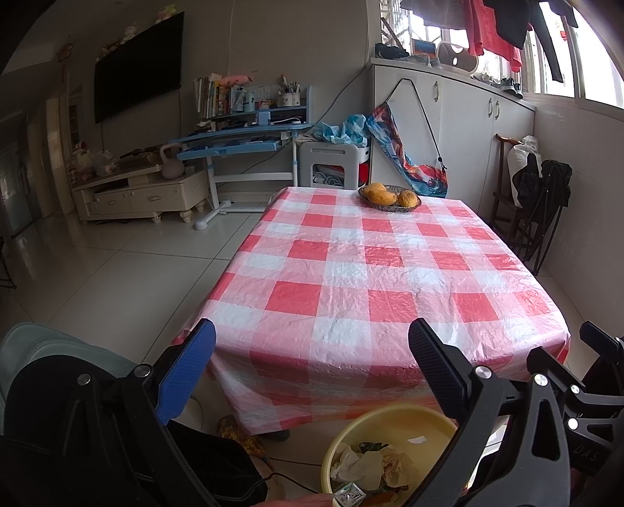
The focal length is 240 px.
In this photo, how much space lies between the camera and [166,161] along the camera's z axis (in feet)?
4.168

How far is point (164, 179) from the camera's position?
1358 mm

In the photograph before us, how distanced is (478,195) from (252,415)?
165.4 cm

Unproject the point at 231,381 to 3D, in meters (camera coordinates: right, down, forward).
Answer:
(-0.094, 0.152, 0.246)

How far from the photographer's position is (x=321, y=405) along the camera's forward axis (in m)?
0.276

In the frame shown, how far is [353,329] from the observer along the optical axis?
227mm

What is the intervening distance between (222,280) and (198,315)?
0.208 ft

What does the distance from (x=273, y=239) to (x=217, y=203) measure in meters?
1.368

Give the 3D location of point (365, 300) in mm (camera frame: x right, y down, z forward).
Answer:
(62, 53, 265)

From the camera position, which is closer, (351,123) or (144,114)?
(351,123)

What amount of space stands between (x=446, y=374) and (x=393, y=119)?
135.8 centimetres

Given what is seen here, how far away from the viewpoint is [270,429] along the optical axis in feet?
1.069

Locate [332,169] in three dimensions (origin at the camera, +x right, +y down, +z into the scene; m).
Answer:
(0.126, -0.476, 1.297)

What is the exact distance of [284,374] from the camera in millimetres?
213

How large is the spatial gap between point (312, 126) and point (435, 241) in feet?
3.789

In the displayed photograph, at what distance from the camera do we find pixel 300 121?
127.2cm

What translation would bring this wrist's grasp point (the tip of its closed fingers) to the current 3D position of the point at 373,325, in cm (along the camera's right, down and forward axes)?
(6.4, 3.9, 10.0)

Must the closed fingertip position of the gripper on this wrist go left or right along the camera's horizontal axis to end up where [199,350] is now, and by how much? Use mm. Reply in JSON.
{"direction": "left", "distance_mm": 48}

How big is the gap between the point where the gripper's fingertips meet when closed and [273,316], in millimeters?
122

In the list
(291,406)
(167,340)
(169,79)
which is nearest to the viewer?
(291,406)

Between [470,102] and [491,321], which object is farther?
[470,102]

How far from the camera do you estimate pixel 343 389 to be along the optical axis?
8.63 inches

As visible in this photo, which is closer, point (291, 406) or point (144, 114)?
point (291, 406)

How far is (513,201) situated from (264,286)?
1.540m

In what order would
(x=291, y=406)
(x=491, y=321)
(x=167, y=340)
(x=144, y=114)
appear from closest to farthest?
(x=491, y=321)
(x=291, y=406)
(x=167, y=340)
(x=144, y=114)

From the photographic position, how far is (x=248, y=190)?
1.684 metres

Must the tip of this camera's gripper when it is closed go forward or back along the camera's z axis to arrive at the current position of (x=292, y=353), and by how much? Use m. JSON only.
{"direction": "forward", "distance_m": 0.073}
